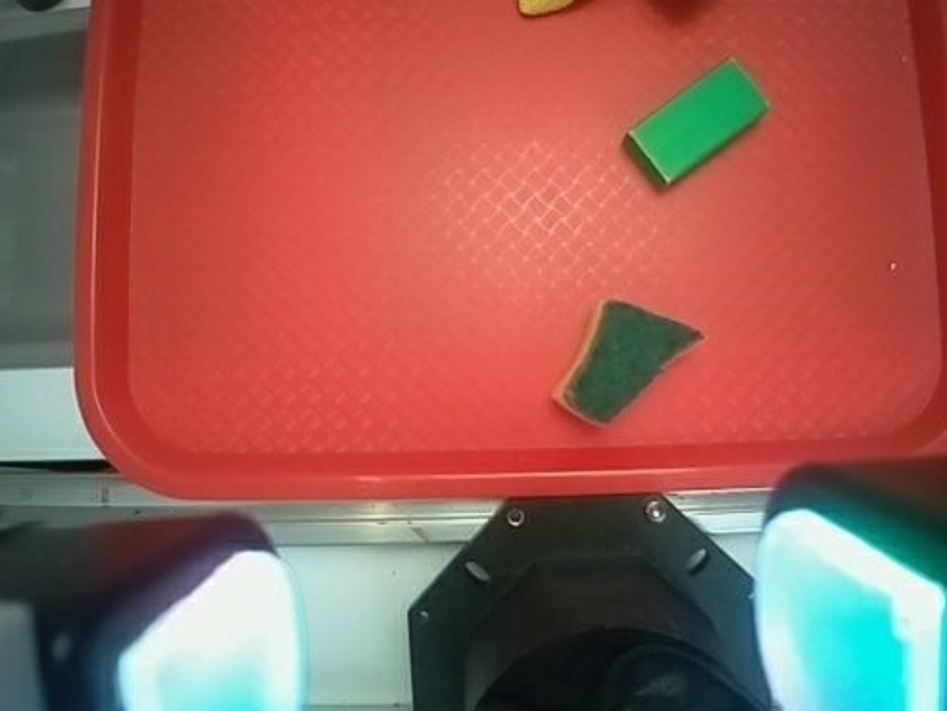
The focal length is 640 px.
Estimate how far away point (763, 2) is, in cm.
30.5
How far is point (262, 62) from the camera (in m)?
0.298
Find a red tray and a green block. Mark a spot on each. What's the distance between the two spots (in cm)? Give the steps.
Red tray: at (298, 248), depth ≈ 29.3 cm
Green block: at (696, 122), depth ≈ 28.4 cm
Gap across the image ≈ 19.1 cm
Depth gap = 29.3 - 28.4 = 0.9 cm
Distance = √(gap across the image² + depth gap²) = √(19.1² + 0.9²) = 19.1 cm
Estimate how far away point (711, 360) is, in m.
0.294
